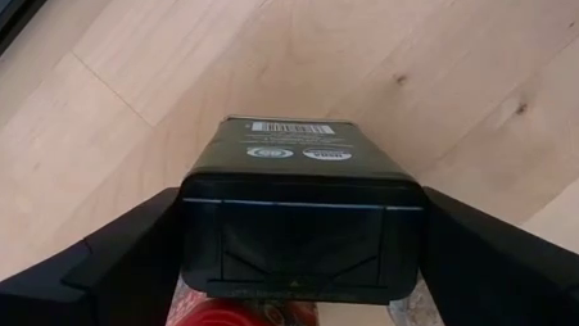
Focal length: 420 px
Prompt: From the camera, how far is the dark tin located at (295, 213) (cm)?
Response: 9.1cm, roughly.

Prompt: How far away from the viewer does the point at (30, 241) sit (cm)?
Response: The camera is 17.8cm from the point at (30, 241).

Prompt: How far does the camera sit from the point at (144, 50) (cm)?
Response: The camera is 15.9cm from the point at (144, 50).

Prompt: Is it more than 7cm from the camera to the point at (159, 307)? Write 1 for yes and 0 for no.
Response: 1

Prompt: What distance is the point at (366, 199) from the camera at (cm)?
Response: Looks like 9.1cm.

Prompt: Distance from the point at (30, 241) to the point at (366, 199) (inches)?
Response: Straight line: 6.3in.

